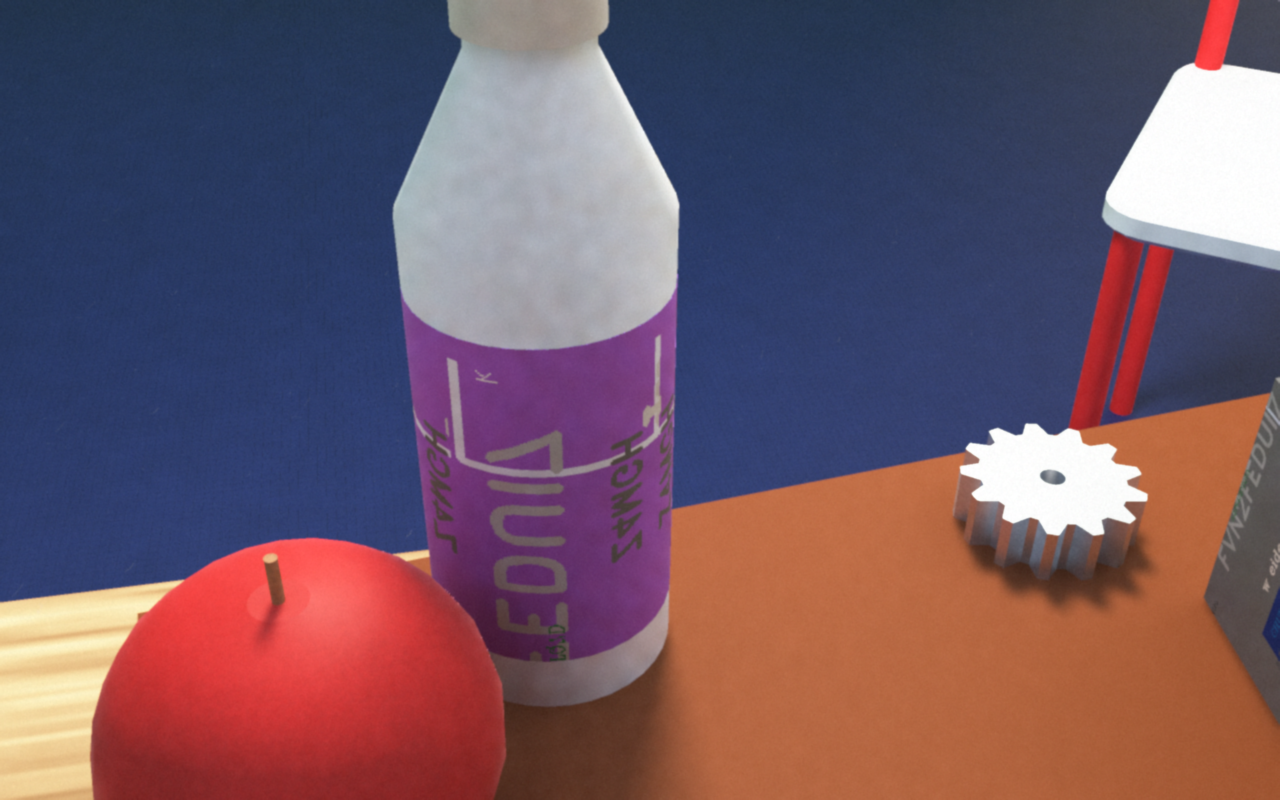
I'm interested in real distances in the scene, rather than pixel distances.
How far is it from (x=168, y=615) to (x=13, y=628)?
0.12 meters

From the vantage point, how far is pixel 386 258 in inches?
81.44

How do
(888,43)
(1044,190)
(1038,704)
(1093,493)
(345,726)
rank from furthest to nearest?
(888,43), (1044,190), (1093,493), (1038,704), (345,726)

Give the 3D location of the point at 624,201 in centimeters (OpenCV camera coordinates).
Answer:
(-0.3, -3.8, 26.0)

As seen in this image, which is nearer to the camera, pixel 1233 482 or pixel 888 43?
pixel 1233 482

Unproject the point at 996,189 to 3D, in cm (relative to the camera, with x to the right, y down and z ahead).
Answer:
(59.8, -35.3, 227.7)

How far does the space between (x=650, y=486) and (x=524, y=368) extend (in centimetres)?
4.8

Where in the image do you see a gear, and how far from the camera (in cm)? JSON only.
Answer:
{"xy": [1049, 502], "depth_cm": 36.1}

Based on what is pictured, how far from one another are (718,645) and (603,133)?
14.1cm

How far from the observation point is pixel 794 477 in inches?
64.16

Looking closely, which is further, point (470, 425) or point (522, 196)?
point (470, 425)

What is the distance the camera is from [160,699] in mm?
235

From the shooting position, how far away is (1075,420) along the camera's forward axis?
4.400 ft

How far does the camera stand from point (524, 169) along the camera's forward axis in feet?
0.83

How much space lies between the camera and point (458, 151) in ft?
0.84

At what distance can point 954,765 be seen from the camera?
30.8 cm

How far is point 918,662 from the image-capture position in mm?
334

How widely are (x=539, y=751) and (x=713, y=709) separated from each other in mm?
42
